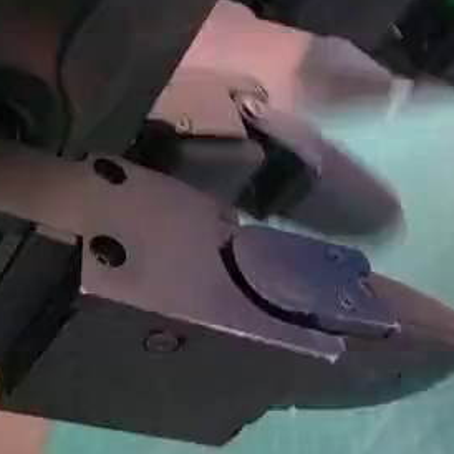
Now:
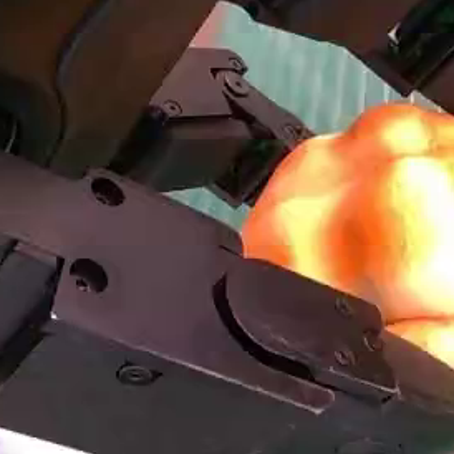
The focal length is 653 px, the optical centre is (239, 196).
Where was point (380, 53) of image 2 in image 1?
on the gripper
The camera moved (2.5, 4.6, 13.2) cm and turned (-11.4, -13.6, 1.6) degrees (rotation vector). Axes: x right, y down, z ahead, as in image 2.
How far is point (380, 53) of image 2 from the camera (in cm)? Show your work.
In image 1: it moves with the camera, so can't triangulate
Estimated depth: about 12.0 cm
